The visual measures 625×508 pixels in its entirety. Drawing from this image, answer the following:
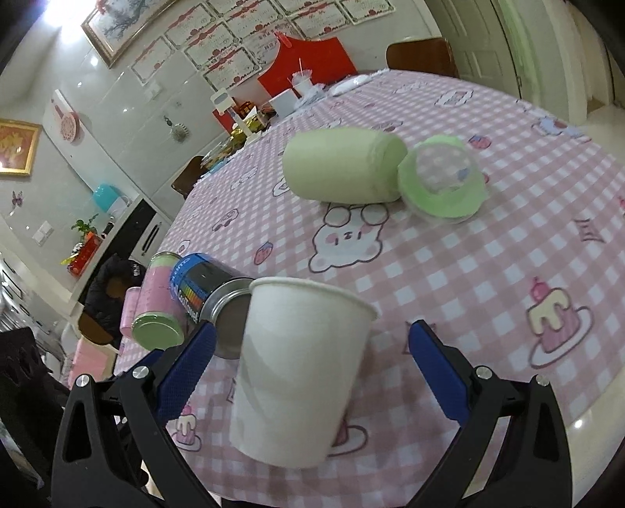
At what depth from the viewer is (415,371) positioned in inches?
4.53

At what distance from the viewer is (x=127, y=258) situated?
1079mm

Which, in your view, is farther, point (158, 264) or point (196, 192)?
point (196, 192)

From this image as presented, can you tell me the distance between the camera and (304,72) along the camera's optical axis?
2.324 feet

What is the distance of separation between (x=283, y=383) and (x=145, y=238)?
5.094 ft

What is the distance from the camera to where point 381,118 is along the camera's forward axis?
1.144 feet

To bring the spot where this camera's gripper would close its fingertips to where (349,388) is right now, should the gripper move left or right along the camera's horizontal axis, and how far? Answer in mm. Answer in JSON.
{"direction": "right", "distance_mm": 17}

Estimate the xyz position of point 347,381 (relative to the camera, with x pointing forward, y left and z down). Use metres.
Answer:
(0.103, -0.017, 0.060)

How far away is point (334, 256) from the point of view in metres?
0.21

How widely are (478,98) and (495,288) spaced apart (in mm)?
328

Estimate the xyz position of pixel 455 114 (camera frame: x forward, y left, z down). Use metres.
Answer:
(0.249, -0.201, -0.196)

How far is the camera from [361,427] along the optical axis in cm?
10.9

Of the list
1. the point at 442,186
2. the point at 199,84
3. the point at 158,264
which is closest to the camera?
the point at 442,186

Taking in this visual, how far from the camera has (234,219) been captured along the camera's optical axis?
15.05 inches

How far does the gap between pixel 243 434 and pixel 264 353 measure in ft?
0.15

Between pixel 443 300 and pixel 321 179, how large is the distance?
0.461 feet

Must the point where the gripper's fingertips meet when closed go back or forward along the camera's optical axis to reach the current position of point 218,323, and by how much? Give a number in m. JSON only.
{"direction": "forward", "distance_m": 0.019}

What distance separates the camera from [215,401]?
169 millimetres

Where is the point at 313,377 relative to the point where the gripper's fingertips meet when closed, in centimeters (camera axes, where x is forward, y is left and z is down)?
(-3.4, 0.0, 1.6)

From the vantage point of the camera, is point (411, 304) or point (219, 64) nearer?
point (411, 304)

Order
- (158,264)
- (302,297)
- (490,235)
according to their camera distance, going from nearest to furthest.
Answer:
1. (302,297)
2. (490,235)
3. (158,264)

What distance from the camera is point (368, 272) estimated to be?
0.583ft

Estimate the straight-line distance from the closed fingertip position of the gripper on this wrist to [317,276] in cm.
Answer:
7.7

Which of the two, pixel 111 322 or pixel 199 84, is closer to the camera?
pixel 111 322

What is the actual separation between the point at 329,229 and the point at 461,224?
123mm

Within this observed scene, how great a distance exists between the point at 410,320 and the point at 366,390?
5.0 cm

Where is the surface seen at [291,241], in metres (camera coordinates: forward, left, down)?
(0.254, 0.020, -0.015)
